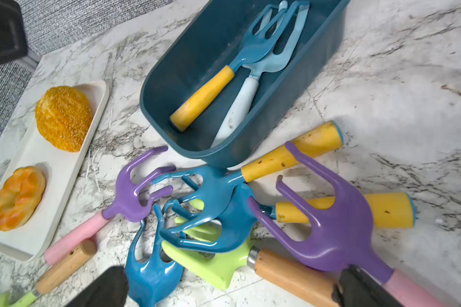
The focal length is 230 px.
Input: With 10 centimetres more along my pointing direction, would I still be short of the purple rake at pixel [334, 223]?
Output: No
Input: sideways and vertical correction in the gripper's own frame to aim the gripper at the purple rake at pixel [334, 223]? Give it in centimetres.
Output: Right by 7.8 centimetres / down by 3.7 centimetres
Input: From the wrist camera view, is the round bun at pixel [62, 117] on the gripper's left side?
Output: Yes
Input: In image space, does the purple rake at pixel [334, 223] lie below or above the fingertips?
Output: Above
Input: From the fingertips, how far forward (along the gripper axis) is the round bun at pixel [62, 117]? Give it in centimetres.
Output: 30.0 centimetres
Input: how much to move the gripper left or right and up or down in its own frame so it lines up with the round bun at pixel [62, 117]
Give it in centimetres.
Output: Left by 28.7 centimetres / down by 3.3 centimetres
